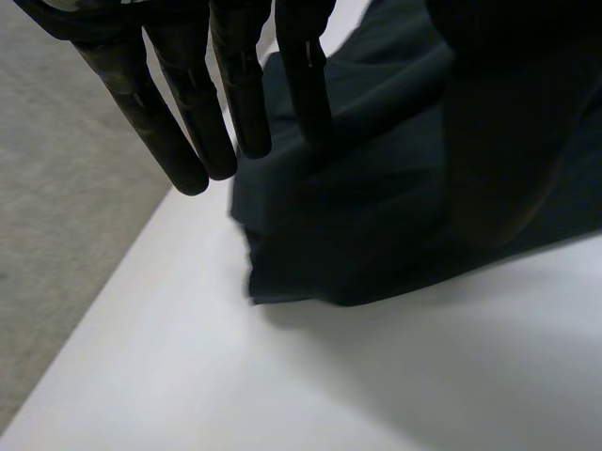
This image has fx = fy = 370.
What's the depth to the spot at [118, 117]?
A. 24.0 cm
B. 50.1 cm
-> B
